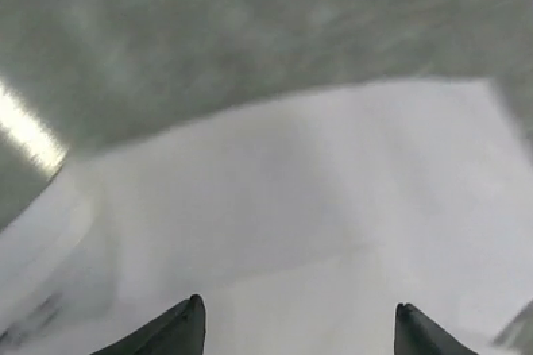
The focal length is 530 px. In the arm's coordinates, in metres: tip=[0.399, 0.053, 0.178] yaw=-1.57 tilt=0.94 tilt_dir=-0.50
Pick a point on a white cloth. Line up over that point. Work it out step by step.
White cloth: pixel (316, 209)
Where the gripper would land: (145, 257)
Gap right in the image ~ 0.109 m
Gap up in the image ~ 0.026 m
Image right, in the arm's axes = (cos(yaw), sin(yaw)) = (cos(-1.57), sin(-1.57)) = (0.001, -1.000)
Image up, in the arm's axes = (-sin(yaw), cos(yaw)) = (1.000, 0.001)
Move = gap right * image right + gap up * image up = 0.109 * (0.001, -1.000) + 0.026 * (1.000, 0.001) = (0.026, -0.109) m
Target = tip + move = (0.399, 0.053) + (0.026, -0.109) = (0.425, -0.056) m
Distance to move = sqrt(0.026**2 + (-0.109)**2) = 0.112 m
Lined up already (within 0.02 m)? 0.112 >= 0.02, so no
